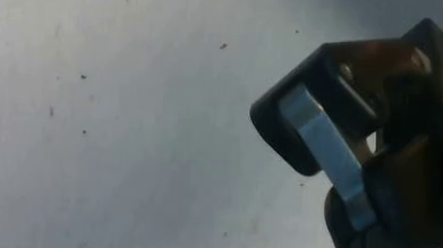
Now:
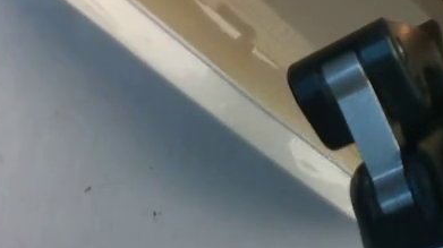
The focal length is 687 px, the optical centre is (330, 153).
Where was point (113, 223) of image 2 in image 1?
[245, 93]
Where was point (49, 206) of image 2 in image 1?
[175, 62]
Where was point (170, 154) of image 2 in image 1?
[320, 19]
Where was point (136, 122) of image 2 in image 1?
out of view
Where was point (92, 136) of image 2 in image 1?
out of view
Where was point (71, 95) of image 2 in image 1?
out of view
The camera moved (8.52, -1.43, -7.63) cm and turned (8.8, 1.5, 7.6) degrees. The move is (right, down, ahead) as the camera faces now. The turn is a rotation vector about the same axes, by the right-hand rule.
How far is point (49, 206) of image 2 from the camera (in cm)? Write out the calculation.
Match in image 1: (175, 62)
Lens distortion: small
Corrected for the turn = (175, 62) rotated by (-8.8, -1.5, -7.6) degrees = (153, 190)
Shift in x = 153 − 49 = 104 px
Pixels from centre = 153 − 330 = -177 px
Depth = (focal length × move right − pixels from centre × move ahead) / shift = (687 × 8.52 − (-177) × (-7.63)) / 104 = (5853.24 − 1350.51) / 104 = 4502.73 / 104 = 43.3 cm
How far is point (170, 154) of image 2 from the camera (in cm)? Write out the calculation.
Match in image 1: (320, 19)
Lens distortion: small
Corrected for the turn = (320, 19) rotated by (-8.8, -1.5, -7.6) degrees = (292, 129)
Shift in x = 292 − 170 = 122 px
Pixels from centre = 292 − 330 = -38 px
Depth = (focal length × move right − pixels from centre × move ahead) / shift = (687 × 8.52 − (-38) × (-7.63)) / 122 = (5853.24 − 289.94) / 122 = 5563.3 / 122 = 45.6 cm
